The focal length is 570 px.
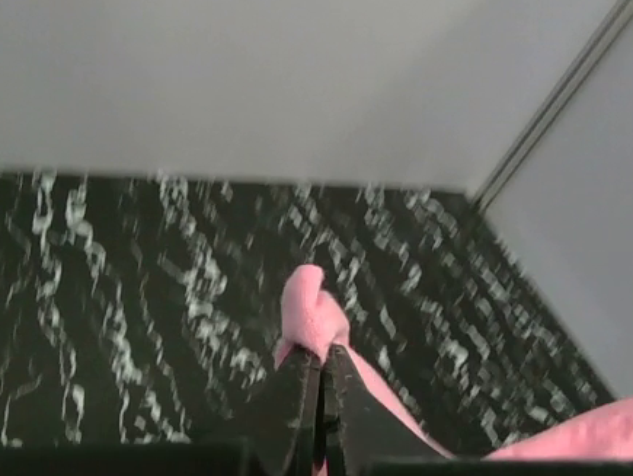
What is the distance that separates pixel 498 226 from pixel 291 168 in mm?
435

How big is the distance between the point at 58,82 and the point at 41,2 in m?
0.09

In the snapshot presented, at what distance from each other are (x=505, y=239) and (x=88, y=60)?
29.90 inches

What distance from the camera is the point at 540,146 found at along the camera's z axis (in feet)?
3.40

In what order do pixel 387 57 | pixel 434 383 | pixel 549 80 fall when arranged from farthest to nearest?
pixel 549 80 > pixel 387 57 > pixel 434 383

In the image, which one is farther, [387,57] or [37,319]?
[387,57]

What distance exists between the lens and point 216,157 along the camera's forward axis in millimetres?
841

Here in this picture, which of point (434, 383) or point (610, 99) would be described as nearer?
point (434, 383)

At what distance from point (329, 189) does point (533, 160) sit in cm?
39.5

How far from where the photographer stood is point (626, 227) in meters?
0.89

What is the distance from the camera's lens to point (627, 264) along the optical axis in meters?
0.89

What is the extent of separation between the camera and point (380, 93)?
2.829 feet

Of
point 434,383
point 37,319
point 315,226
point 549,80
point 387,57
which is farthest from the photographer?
point 549,80

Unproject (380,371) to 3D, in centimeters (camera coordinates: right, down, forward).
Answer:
(8.2, 17.2, 71.6)

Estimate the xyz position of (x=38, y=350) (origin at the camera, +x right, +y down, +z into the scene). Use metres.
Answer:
(-0.282, 0.114, 0.572)

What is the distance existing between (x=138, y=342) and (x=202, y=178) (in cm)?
31.6

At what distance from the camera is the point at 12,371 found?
54.6 centimetres

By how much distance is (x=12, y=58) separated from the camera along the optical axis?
0.63 metres

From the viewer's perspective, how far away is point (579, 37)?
921mm

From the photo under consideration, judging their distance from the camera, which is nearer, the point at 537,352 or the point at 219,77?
the point at 219,77

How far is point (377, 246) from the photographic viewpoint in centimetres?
89.7

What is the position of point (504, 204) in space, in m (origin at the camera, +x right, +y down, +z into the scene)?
(0.368, -0.065, 1.109)

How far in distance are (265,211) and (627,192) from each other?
22.60 inches
